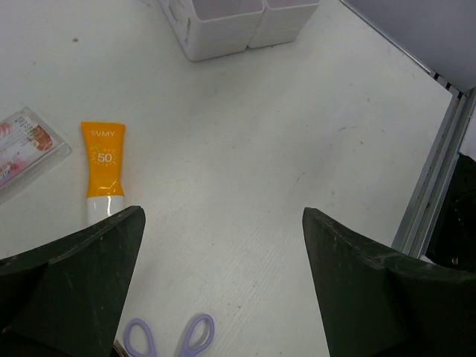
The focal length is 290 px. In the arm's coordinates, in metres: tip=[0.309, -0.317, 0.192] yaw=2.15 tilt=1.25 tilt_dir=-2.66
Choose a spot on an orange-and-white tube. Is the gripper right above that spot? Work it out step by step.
Orange-and-white tube: pixel (105, 167)
Going straight down, the gripper lands at: (178, 251)
Gap right in the image: about -0.082 m
Gap up in the image: about 0.077 m
Image right, in the arm's axes = (cos(yaw), sin(yaw)) = (cos(2.15), sin(2.15)) = (-0.547, 0.837)
Image up, in the arm's axes = (-sin(yaw), cos(yaw)) = (-0.837, -0.547)
Move = gap right * image right + gap up * image up = -0.082 * (-0.547, 0.837) + 0.077 * (-0.837, -0.547) = (-0.020, -0.111) m
Goal = tip + move = (0.309, -0.317) + (-0.020, -0.111) = (0.289, -0.428) m
Length of the move = sqrt((-0.020)^2 + (-0.111)^2) = 0.113 m
Lined up (within 0.02 m)? 0.113 >= 0.02, so no
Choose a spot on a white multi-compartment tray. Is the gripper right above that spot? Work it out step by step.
White multi-compartment tray: pixel (231, 25)
Going straight down, the gripper lands at: (178, 251)
Gap right in the image: about 0.036 m
Gap up in the image: about 0.262 m
Image right, in the arm's axes = (cos(yaw), sin(yaw)) = (cos(2.15), sin(2.15)) = (-0.547, 0.837)
Image up, in the arm's axes = (-sin(yaw), cos(yaw)) = (-0.837, -0.547)
Move = gap right * image right + gap up * image up = 0.036 * (-0.547, 0.837) + 0.262 * (-0.837, -0.547) = (-0.239, -0.113) m
Goal = tip + move = (0.309, -0.317) + (-0.239, -0.113) = (0.070, -0.430) m
Length of the move = sqrt((-0.239)^2 + (-0.113)^2) = 0.264 m
Lined up (within 0.02 m)? 0.264 >= 0.02, so no
